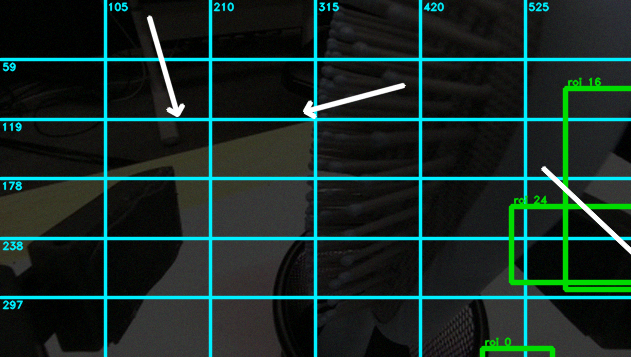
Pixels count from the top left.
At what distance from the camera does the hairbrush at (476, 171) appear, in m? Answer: around 0.04 m
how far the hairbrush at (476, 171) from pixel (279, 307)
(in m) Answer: around 0.11 m
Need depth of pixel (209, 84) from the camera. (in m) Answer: around 1.60 m
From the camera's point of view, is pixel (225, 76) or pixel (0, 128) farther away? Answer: pixel (225, 76)
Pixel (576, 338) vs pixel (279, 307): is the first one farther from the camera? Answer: yep
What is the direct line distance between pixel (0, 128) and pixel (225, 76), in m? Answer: around 0.92 m
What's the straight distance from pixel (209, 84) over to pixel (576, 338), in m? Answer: around 1.65 m
